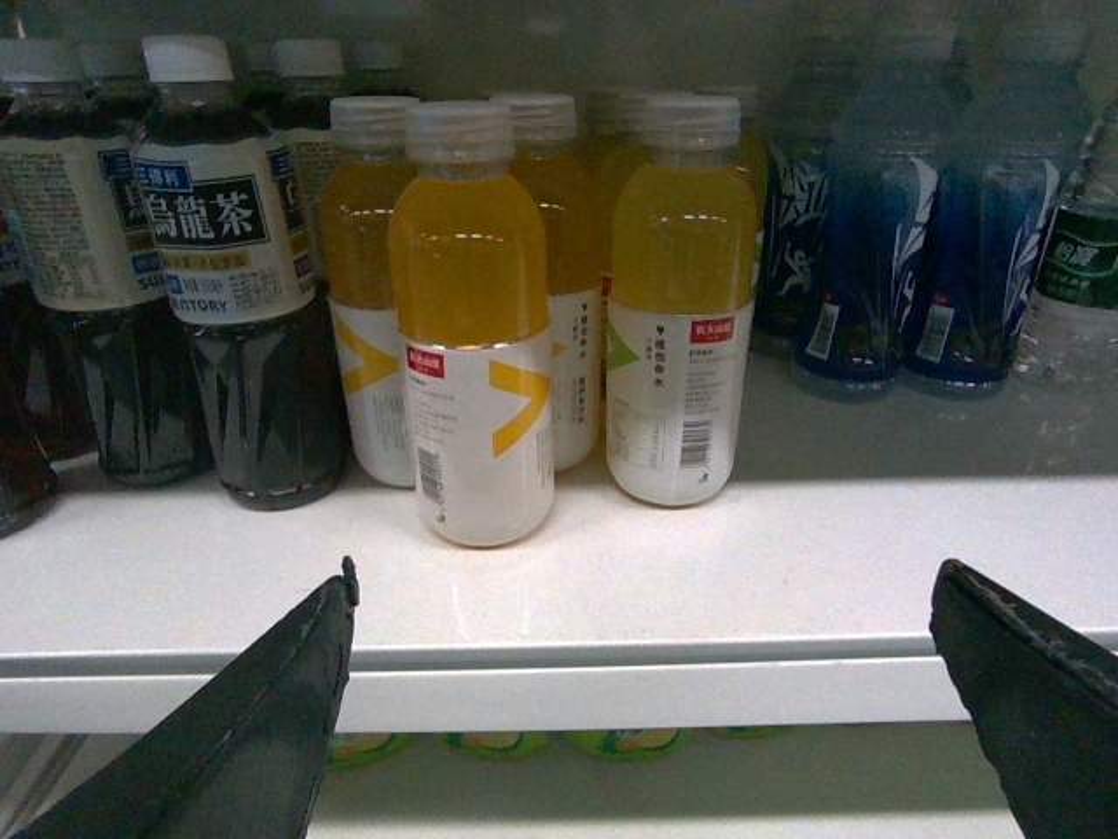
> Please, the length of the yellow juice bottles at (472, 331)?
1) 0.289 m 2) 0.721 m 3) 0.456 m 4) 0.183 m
4) 0.183 m
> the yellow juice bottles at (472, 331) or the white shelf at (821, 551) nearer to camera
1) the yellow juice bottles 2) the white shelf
1) the yellow juice bottles
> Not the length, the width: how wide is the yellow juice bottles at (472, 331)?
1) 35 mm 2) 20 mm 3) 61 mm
3) 61 mm
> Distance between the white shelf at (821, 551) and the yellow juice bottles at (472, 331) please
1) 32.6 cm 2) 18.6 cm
2) 18.6 cm
